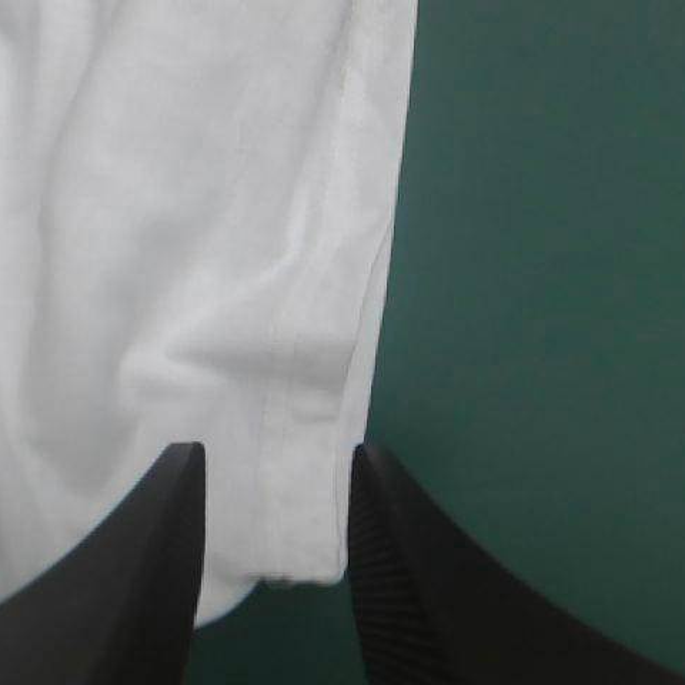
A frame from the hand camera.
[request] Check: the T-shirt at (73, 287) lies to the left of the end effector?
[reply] Yep.
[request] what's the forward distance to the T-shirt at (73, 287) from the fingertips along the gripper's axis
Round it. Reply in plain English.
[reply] The forward distance from the fingertips along the gripper's pointing direction to the T-shirt at (73, 287) is 0.09 m.
